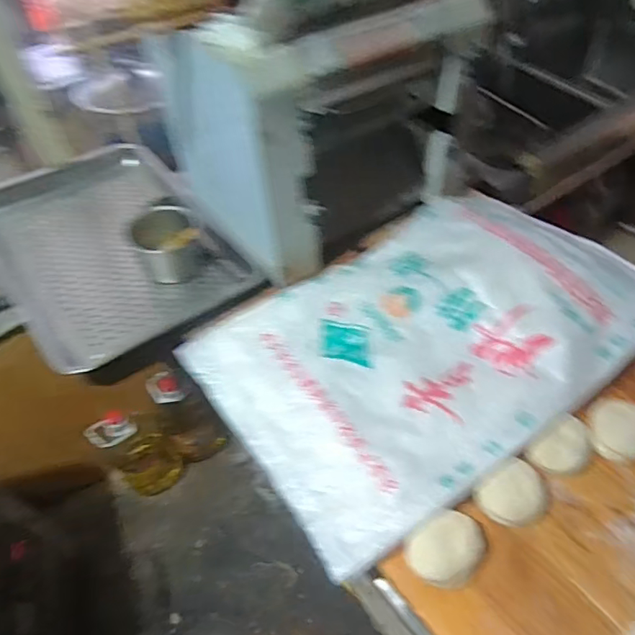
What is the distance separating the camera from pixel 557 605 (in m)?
0.592

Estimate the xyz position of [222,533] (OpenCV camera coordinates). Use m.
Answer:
(-0.284, 0.665, 1.569)

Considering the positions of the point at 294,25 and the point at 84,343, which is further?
the point at 84,343

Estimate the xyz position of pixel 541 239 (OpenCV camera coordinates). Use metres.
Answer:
(0.437, -0.150, 0.950)

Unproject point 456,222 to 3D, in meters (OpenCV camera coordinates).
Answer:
(0.281, -0.188, 1.003)

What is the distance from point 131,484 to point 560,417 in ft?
4.238

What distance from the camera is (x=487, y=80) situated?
1769 millimetres

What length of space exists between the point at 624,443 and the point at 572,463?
3.80 inches

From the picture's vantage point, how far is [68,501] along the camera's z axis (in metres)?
1.501

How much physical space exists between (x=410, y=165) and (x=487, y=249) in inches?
12.00

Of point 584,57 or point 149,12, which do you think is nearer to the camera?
point 149,12

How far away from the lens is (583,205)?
2.370 metres

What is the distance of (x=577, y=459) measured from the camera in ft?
2.361

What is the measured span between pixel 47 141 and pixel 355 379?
0.983 m

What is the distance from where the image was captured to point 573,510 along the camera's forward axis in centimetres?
67.9

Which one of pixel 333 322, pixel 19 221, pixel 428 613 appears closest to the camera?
pixel 428 613

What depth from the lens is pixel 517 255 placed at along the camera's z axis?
2.928ft

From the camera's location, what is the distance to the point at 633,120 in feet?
6.698

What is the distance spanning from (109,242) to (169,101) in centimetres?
37.4

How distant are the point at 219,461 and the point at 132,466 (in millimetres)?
252

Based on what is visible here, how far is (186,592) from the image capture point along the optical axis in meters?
1.472

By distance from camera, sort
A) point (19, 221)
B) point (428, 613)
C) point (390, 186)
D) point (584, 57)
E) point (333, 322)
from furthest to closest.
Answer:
point (584, 57) > point (19, 221) > point (390, 186) > point (333, 322) > point (428, 613)

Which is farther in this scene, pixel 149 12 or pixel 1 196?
pixel 1 196
